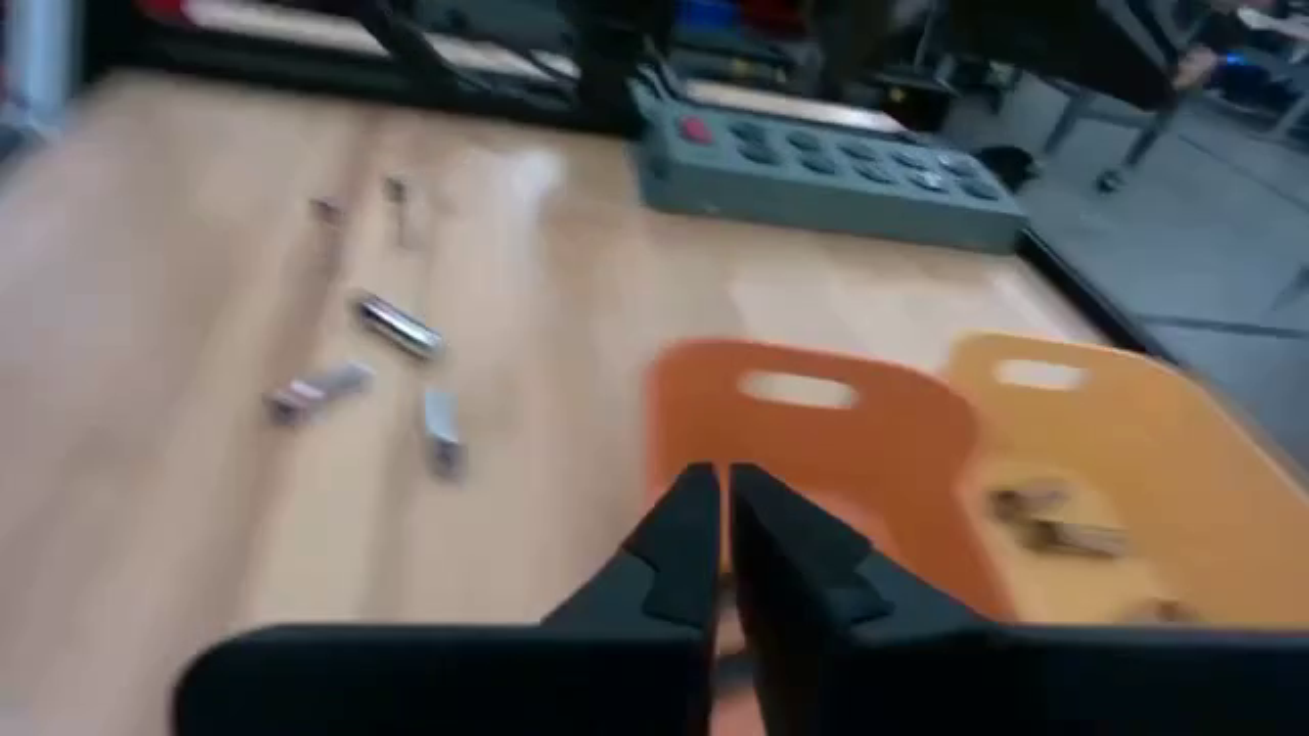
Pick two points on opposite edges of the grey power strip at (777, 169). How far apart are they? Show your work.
Actual span: about 32.1 cm
Edges: (634, 151), (1011, 199)
Apparent span = sqrt((1011 - 634)^2 + (199 - 151)^2) = 380 px
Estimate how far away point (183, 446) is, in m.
0.262
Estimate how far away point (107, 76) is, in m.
0.459
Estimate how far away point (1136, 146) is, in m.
3.301
